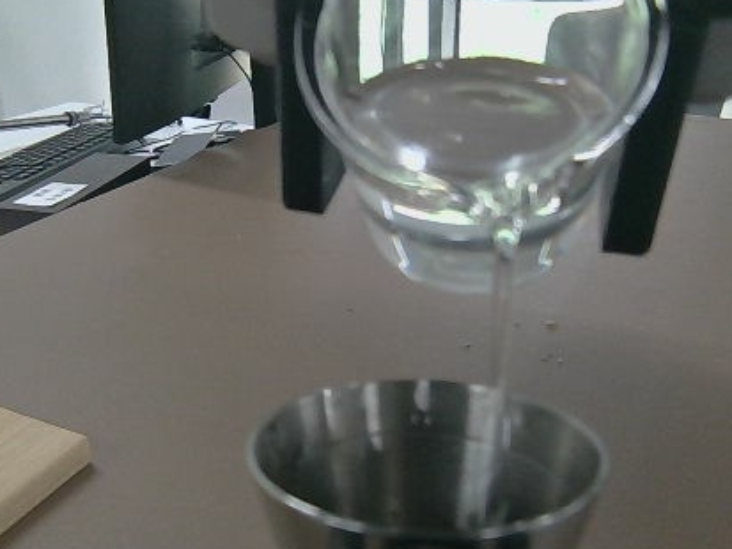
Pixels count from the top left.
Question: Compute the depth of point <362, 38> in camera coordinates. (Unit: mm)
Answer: Its depth is about 149 millimeters.

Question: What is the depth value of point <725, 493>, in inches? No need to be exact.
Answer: Depth: 17 inches.

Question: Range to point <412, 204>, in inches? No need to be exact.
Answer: Maybe 6 inches.

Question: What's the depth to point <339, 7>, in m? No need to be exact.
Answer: Around 0.15 meters.

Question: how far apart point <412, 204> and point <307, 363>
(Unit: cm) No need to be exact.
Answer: Estimated: 39 centimeters.

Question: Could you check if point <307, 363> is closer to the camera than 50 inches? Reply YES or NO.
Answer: YES

